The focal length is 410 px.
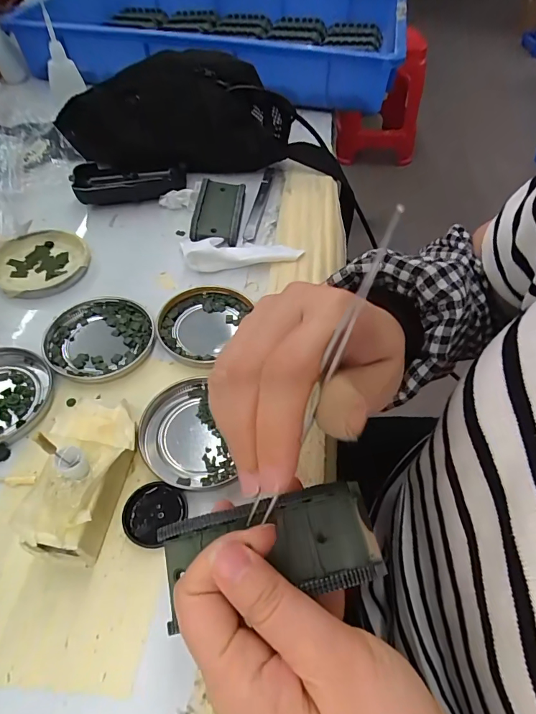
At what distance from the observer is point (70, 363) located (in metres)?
0.303

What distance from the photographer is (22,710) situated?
18.8 cm

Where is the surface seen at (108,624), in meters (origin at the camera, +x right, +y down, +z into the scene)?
(-0.081, 0.135, 0.209)

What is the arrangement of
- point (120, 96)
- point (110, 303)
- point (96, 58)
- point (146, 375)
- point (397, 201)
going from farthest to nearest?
point (397, 201) > point (96, 58) > point (120, 96) > point (110, 303) > point (146, 375)

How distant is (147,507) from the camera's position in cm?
24.3

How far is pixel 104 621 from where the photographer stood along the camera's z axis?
210mm

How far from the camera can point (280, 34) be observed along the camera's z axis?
0.770 meters

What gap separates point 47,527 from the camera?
0.201 meters

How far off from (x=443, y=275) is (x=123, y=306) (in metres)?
0.241

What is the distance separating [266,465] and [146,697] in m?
0.140

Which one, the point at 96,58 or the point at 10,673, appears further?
the point at 96,58

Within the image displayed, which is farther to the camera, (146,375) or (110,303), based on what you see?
(110,303)

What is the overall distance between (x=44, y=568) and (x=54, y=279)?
23.5 centimetres

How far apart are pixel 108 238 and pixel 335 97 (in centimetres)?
38.5

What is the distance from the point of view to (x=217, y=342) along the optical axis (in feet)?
1.073

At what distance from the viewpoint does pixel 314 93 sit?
0.558 m

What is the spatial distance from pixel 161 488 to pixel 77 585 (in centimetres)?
6.3

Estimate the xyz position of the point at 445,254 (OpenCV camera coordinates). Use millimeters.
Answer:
(139, -80, 323)

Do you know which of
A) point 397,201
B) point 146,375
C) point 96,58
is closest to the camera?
point 146,375

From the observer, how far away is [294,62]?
508 millimetres

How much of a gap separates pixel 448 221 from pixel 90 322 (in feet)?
8.781

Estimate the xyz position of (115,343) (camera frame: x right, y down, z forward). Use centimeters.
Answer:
(-11.9, -1.0, 32.2)
